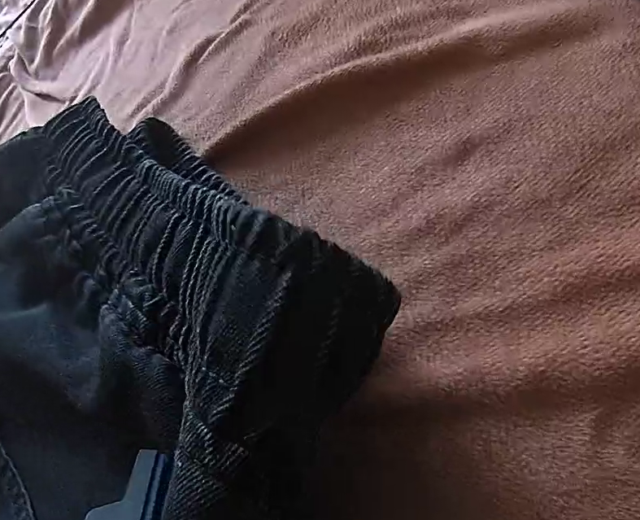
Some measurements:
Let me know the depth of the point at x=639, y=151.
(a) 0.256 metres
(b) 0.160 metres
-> b
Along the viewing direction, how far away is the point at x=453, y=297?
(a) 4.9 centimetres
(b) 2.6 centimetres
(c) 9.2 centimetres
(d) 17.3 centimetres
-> d
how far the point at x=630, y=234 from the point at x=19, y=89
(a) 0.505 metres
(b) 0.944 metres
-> a
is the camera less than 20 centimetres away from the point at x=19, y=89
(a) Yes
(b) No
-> b
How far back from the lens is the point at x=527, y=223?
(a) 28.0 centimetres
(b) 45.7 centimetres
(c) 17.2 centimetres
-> c
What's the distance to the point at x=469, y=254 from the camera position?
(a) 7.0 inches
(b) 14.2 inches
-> a
